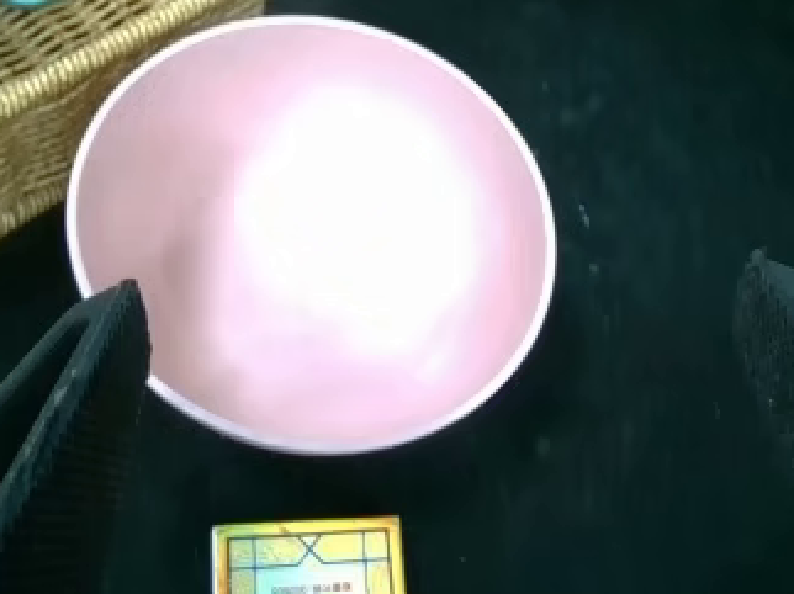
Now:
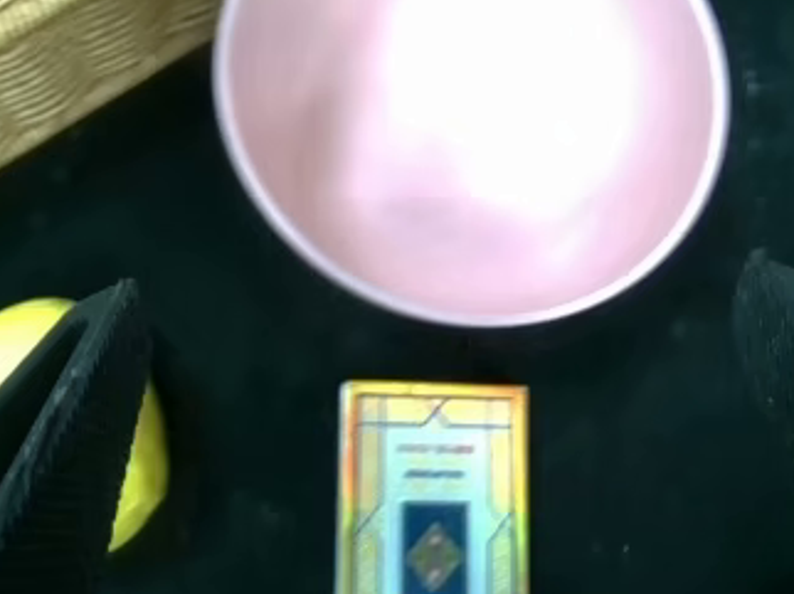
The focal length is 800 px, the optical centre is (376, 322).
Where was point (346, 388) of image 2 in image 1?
[215, 533]
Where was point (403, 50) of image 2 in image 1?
[258, 198]
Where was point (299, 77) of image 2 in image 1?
[156, 226]
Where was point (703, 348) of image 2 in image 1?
[569, 463]
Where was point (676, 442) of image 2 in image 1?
[554, 559]
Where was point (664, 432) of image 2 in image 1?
[541, 550]
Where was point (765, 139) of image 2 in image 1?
[602, 264]
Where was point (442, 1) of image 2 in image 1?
[292, 153]
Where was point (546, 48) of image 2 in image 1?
[392, 191]
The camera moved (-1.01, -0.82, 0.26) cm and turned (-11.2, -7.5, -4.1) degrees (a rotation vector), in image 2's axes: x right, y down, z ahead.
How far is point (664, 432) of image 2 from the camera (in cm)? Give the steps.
Match in image 1: (541, 550)
Lens distortion: small
Without the rotation = (541, 550) rotated by (11.2, 7.5, 4.1) degrees = (634, 407)
Parallax in x = 634 - 664 = -30 px
Pixels from centre = 634 - 376 = 258 px
Depth = (focal length · move right - pixels from centre · move ahead) / parallax = (800 · (-1.01) - 258 · 0.26) / (-30) = (-808 - 67.08) / (-30) = -875.08 / (-30) = 29.2 cm
